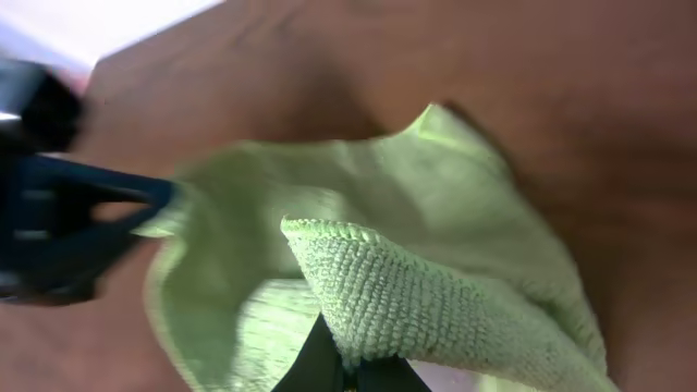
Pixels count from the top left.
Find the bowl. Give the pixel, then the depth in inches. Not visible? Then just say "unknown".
unknown
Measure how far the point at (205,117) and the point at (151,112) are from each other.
roughly 6.1 in
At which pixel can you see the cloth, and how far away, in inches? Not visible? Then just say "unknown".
(437,218), 9.5 in
